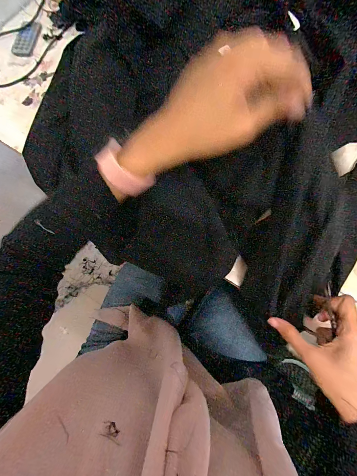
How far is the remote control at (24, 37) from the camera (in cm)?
44.2
